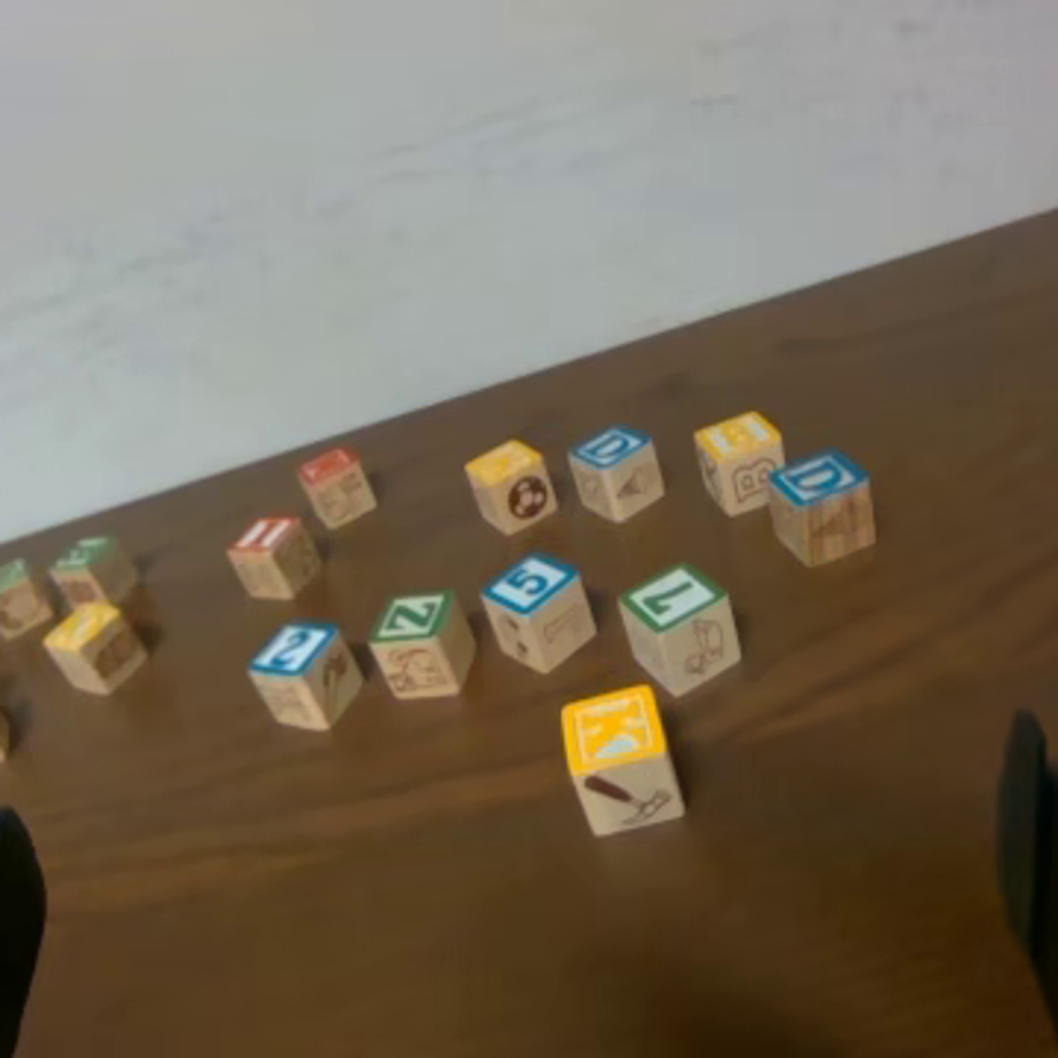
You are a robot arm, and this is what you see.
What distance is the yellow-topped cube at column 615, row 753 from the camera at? The depth is 28.8 centimetres.
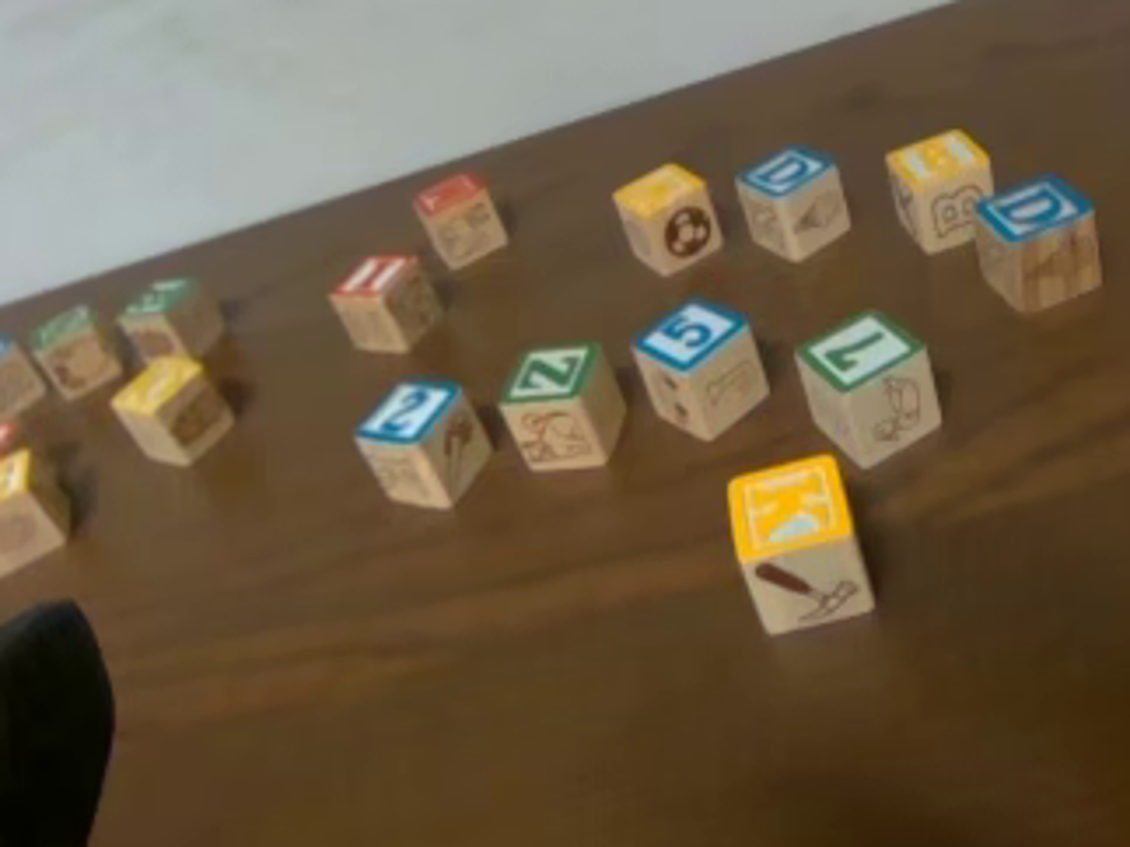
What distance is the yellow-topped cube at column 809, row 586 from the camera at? The depth is 29.1 centimetres.
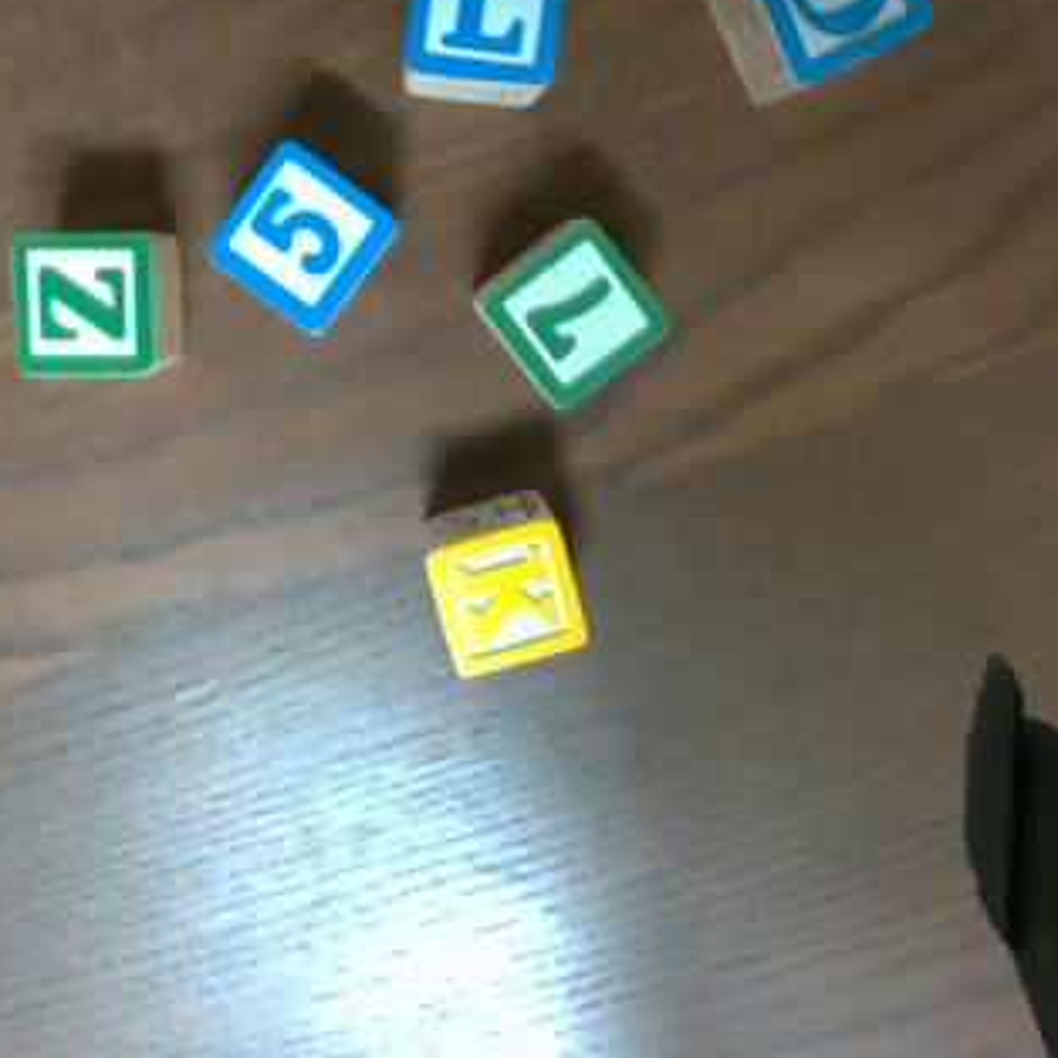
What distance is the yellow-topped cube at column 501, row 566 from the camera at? The depth is 24.1 centimetres.
